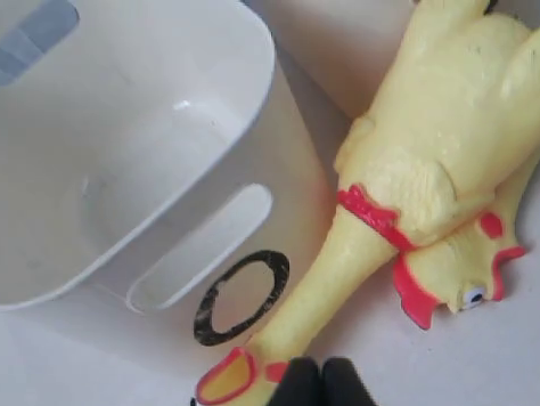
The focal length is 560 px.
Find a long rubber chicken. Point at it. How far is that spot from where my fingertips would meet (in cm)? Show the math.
Where the fingertips would meet: at (323, 397), depth ≈ 12.0 cm
Long rubber chicken: at (475, 91), depth ≈ 26.2 cm
Forward = object depth − fingertip depth = 26.2 − 12.0 = 14.2 cm
Right of the fingertips ≈ 7.2 cm
Down from the fingertips ≈ -10.4 cm
Total distance = √(forward² + right² + down²) = √(14.2² + 7.2² + (-10.4)²) = 19.0 cm
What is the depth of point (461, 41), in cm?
26.6
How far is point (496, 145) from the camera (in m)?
0.268
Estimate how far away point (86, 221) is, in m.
0.437
